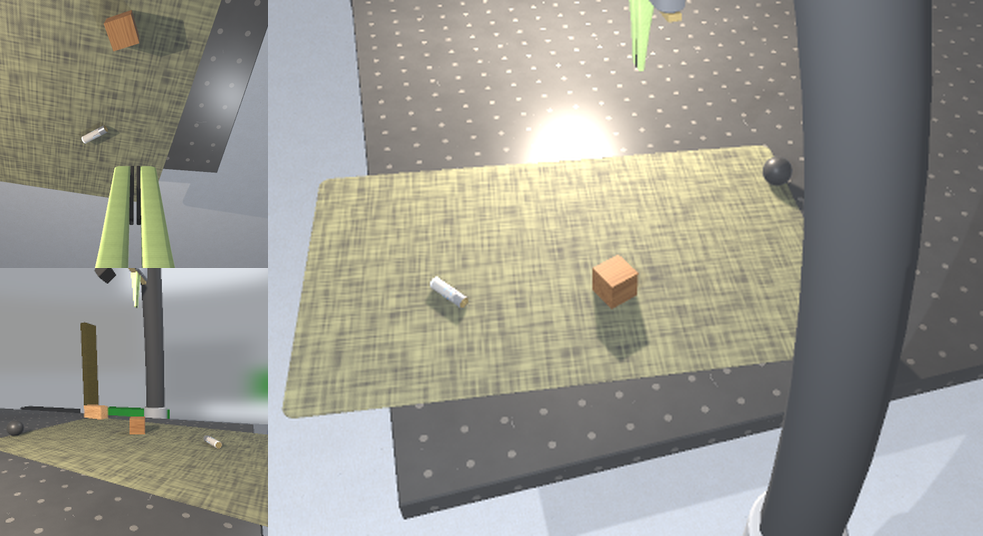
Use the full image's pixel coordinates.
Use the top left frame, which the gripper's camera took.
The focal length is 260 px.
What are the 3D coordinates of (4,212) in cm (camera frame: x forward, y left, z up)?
(188.9, 94.9, -57.6)

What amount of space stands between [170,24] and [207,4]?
0.057 metres

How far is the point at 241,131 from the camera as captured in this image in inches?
57.20

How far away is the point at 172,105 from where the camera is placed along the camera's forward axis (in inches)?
17.48

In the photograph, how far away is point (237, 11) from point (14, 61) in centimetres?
34.1

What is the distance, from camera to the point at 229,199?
176.2 cm

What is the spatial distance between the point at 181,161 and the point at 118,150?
12.6cm

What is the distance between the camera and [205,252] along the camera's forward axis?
212.0 cm

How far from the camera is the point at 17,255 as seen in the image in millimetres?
2201

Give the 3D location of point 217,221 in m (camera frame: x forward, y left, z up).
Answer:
(1.896, -0.611, -0.640)

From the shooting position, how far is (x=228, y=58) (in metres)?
0.397

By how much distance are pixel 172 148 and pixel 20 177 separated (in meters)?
0.326

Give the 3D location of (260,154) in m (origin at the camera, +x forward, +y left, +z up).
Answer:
(1.543, -0.753, -0.121)

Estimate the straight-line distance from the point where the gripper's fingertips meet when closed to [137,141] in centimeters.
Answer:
37.7

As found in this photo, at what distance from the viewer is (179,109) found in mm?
448

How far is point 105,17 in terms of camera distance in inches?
14.47

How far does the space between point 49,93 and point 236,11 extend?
31.3 cm

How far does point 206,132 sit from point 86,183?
0.891 feet

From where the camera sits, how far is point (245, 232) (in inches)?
77.24
